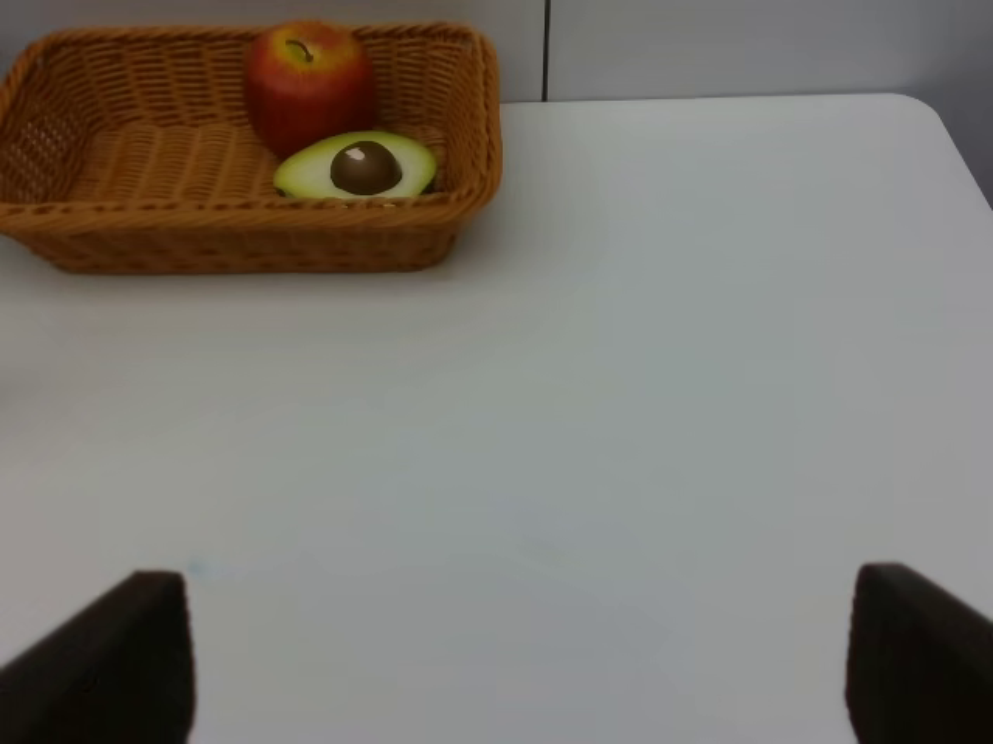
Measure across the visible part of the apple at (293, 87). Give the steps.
True span: about 7.7 cm
Endpoints: (246, 104), (369, 62)
Apparent span = sqrt((369 - 246)^2 + (104 - 62)^2) = 130 px
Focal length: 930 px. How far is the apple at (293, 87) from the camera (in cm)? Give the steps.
Depth = focal length * true span / apparent span = 930 * 7.7 / 130 = 55.1 cm
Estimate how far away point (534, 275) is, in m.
0.551
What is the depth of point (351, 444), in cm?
46.8
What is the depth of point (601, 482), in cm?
44.9
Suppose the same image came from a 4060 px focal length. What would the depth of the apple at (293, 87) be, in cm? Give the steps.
Depth = focal length * true span / apparent span = 4060 * 7.7 / 130 = 240.5 cm
